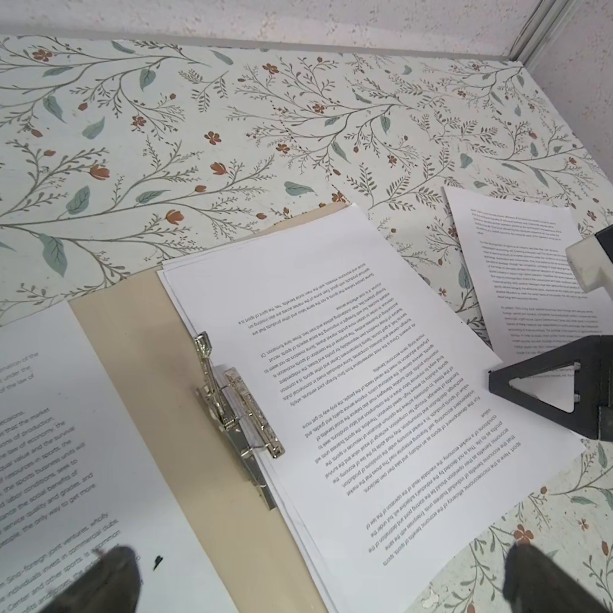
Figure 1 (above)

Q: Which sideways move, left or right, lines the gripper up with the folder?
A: Left
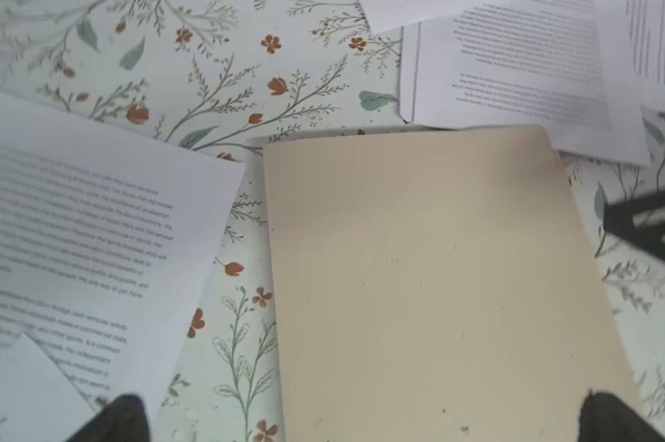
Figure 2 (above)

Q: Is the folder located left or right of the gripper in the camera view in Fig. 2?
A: Right
